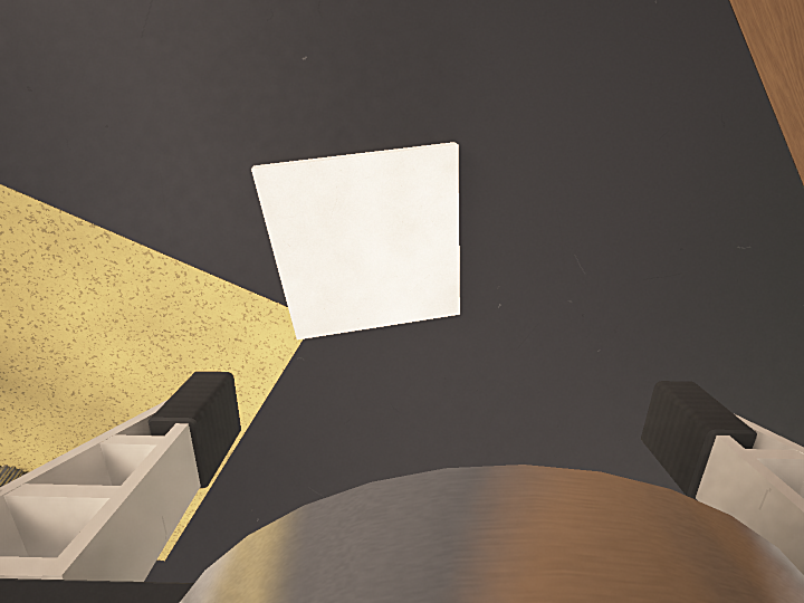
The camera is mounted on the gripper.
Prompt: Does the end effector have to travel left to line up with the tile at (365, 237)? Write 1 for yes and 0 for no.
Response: 1

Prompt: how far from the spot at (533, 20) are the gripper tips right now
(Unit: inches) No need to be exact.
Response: The spot at (533, 20) is 7 inches away.

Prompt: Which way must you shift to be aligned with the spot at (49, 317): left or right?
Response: Should be left.

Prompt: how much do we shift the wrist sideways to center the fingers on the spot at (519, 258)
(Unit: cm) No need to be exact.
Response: 6 centimeters right, roughly.

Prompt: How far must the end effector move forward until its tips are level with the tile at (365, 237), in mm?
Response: Approx. 136 millimeters.

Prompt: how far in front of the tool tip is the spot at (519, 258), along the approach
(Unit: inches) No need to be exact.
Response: Something like 6 inches.

